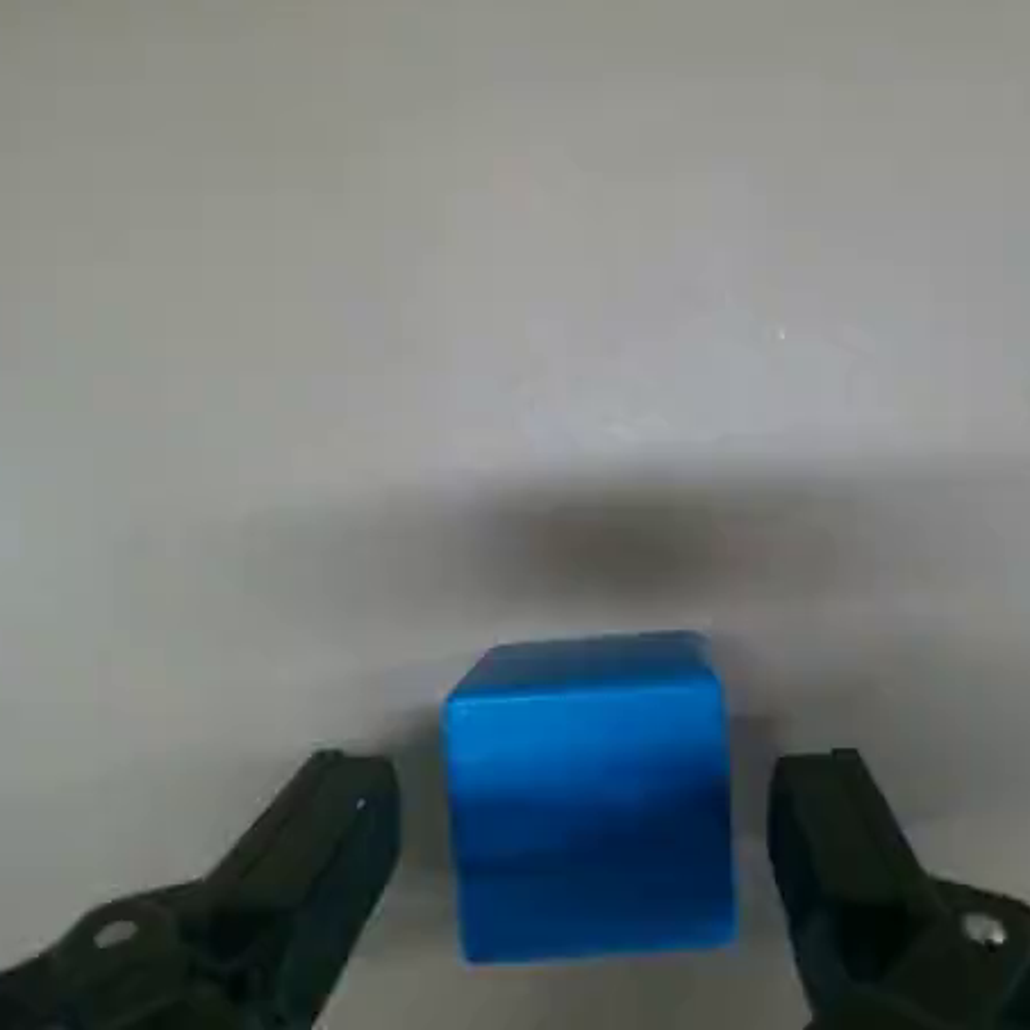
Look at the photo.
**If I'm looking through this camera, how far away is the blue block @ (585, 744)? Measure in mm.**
151mm

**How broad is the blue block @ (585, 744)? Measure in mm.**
48mm

